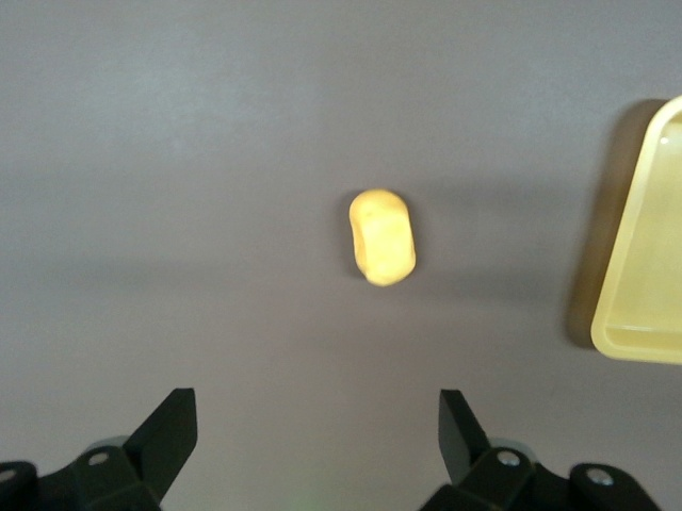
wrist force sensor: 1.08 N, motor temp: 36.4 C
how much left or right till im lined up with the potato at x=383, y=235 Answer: 45 mm right
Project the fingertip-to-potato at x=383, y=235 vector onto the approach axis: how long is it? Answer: Around 221 mm
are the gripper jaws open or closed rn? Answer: Open.
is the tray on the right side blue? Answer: No, it's pale yellow.
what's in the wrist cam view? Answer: A small, lumpy yellow object sits on a plain grey surface, with part of a light yellow tray at the right and two black gripper fingers at the bottom.
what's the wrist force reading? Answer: The wrist force sensor reads 1.08 N.
